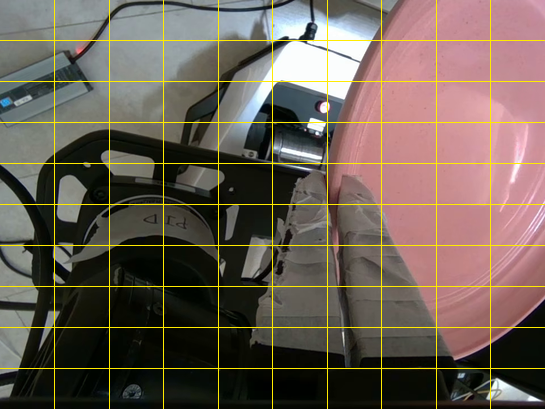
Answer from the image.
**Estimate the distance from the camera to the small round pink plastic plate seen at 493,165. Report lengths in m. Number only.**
0.187

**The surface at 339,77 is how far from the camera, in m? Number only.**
0.841

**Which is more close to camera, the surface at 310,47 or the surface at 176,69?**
surface at 310,47

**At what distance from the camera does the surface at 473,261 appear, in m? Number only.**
0.201

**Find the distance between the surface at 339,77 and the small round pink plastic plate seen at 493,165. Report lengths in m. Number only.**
0.708

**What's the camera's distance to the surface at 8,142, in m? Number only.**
0.987

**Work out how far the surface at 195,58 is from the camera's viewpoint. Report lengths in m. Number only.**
0.988

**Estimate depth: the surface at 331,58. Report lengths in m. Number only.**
0.817

